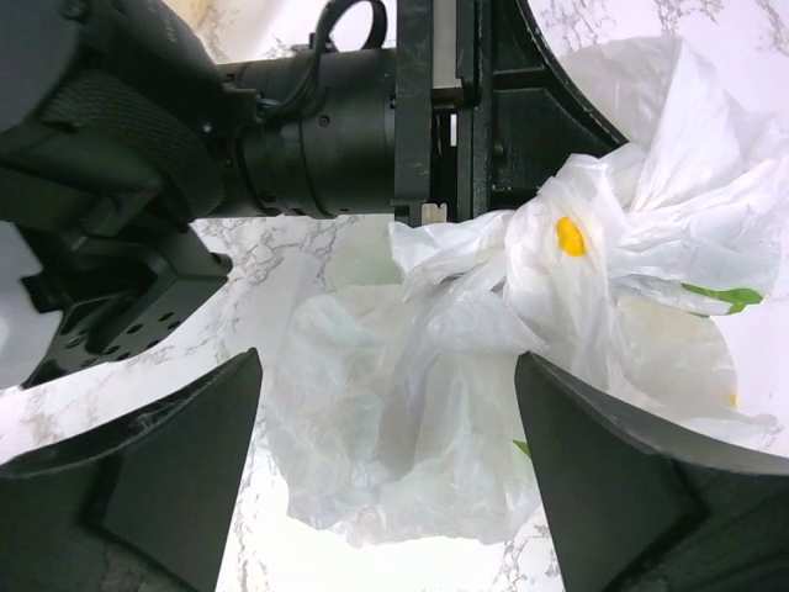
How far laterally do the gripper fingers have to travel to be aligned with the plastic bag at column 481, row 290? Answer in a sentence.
My estimate is 0.024 meters right.
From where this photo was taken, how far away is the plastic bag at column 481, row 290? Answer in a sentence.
The camera is 0.122 meters from the plastic bag at column 481, row 290.
